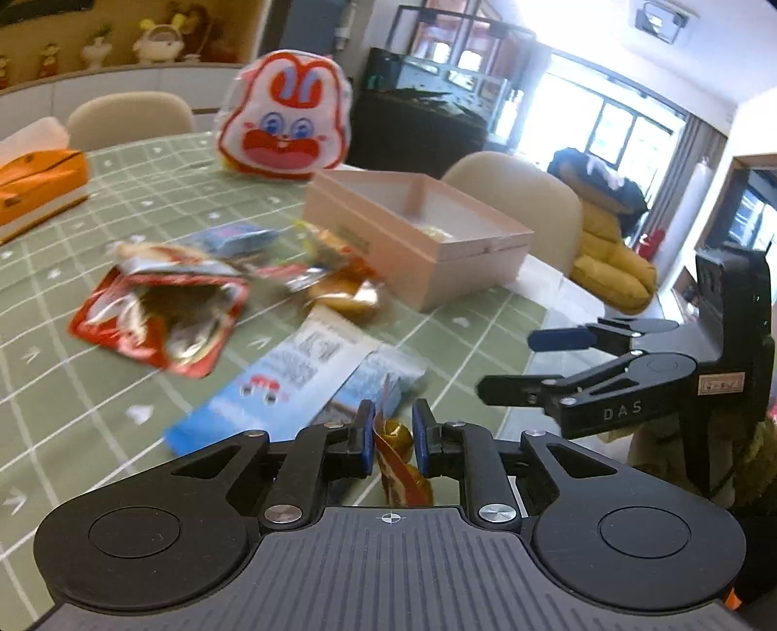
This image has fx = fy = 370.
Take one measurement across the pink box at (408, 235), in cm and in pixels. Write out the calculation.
Real size: about 26.6 cm
Opposite edges: (308, 184), (508, 286)
Apparent size = sqrt((508 - 308)^2 + (286 - 184)^2) = 225 px
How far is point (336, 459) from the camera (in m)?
0.093
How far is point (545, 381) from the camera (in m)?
0.185
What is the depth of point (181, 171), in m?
0.471
